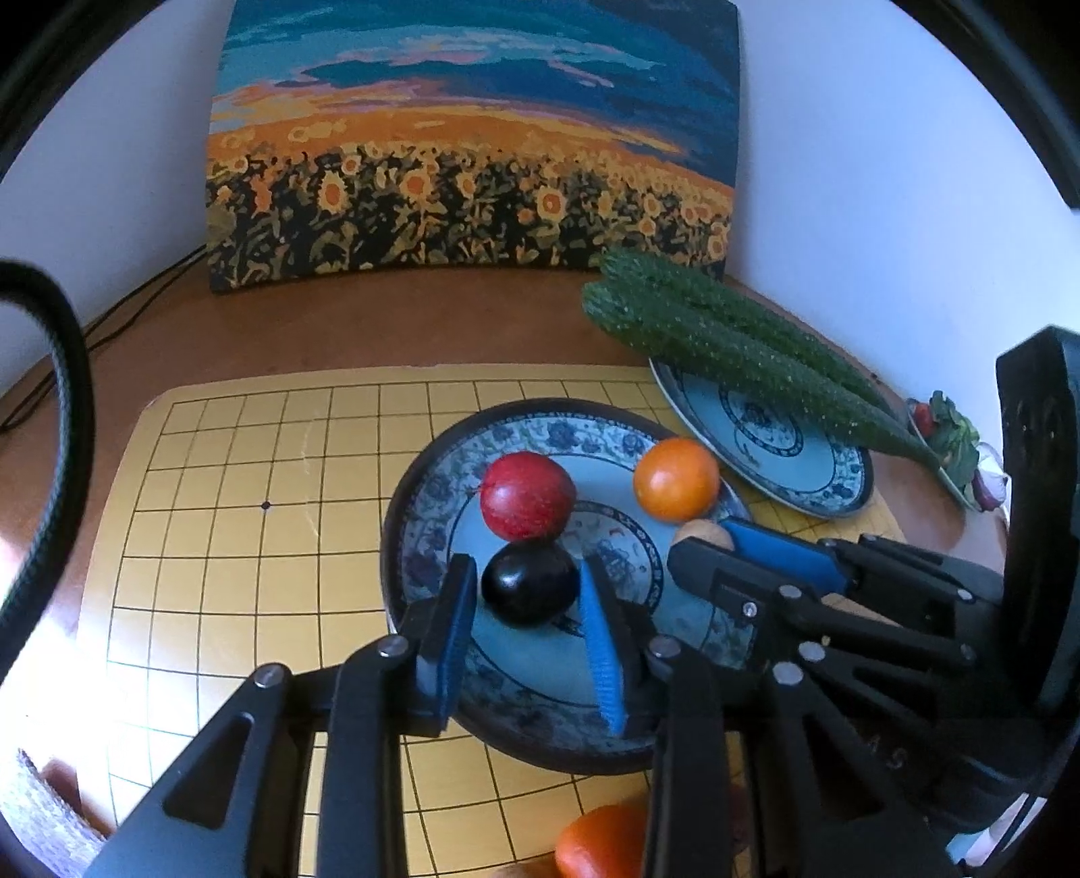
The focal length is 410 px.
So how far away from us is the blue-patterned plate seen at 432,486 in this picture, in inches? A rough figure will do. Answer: 6 inches
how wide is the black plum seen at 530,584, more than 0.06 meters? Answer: nope
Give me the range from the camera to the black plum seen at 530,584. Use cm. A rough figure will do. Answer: 12 centimeters
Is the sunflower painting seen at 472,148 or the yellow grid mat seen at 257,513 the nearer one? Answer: the yellow grid mat
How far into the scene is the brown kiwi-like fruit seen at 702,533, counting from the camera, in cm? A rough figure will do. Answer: 13 centimeters
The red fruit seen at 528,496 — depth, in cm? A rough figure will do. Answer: 13 centimeters
